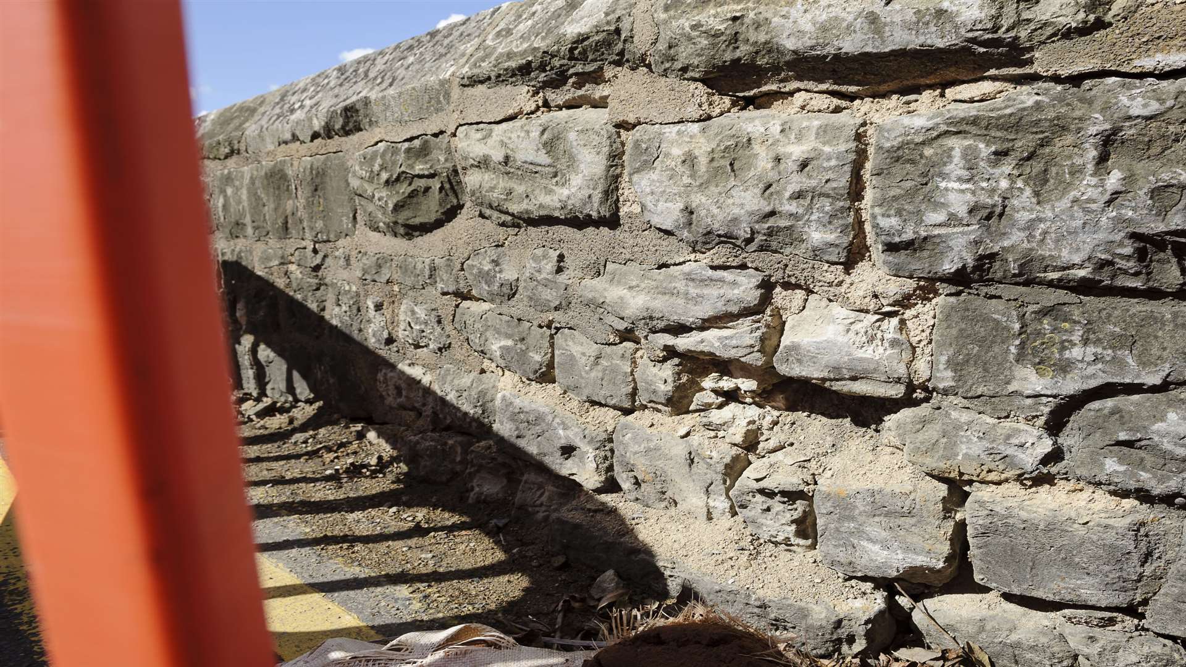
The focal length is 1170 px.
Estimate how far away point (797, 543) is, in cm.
167.6
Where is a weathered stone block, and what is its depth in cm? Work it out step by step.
Location: (750, 181)
Edges: (626, 171), (847, 190)
Size in pixels = sqrt((847 - 626)^2 + (190 - 171)^2) = 222 px
Actual size ≈ 30.0 cm
Depth = focal length * actual size / size in pixels = 1170 * 30.0 / 222 = 158.1 cm
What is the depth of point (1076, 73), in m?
1.347
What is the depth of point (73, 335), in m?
0.835
